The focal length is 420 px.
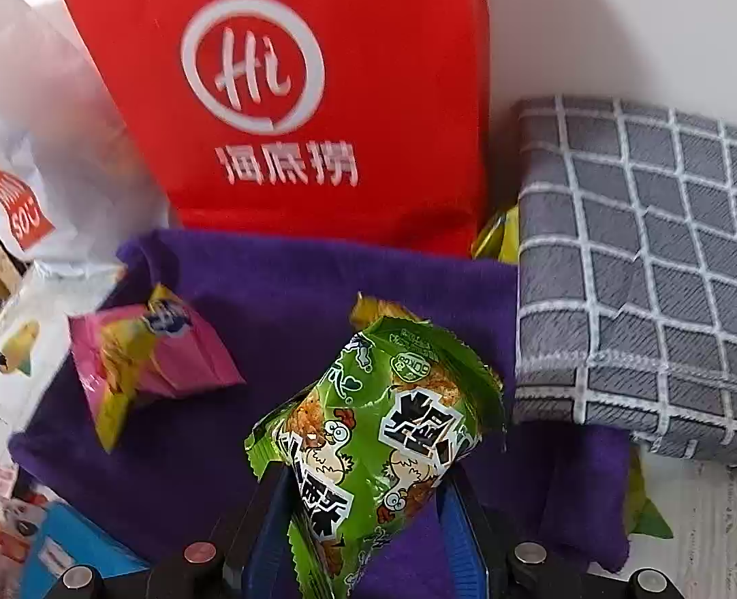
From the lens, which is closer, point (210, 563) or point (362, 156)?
point (210, 563)

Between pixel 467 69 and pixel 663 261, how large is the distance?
0.142m

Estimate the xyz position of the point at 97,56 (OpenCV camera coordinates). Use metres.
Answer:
(-0.164, -0.160, 0.188)

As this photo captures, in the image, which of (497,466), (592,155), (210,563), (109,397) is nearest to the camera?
(210,563)

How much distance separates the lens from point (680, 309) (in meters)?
0.173

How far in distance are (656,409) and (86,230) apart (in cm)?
40.2

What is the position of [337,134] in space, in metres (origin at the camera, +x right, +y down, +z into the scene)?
(-0.016, -0.088, 0.210)

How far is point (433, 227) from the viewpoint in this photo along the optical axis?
0.802 feet

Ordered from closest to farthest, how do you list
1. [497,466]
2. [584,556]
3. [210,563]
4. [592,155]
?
1. [210,563]
2. [584,556]
3. [497,466]
4. [592,155]

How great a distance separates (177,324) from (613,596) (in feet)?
0.776

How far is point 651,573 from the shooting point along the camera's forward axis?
54 mm

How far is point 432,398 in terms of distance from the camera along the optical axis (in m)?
0.095

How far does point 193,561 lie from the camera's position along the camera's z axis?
6.2cm

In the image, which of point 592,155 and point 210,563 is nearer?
point 210,563

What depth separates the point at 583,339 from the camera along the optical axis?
16.9 centimetres

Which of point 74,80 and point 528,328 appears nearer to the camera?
point 528,328

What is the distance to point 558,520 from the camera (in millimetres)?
145

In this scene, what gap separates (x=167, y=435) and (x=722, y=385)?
30.8 cm

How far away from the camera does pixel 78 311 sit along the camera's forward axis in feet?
1.050

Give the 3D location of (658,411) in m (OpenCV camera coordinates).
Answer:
(0.127, 0.043, 0.147)

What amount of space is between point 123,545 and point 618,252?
11.12 inches

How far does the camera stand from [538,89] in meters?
0.259

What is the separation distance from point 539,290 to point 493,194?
3.85 inches
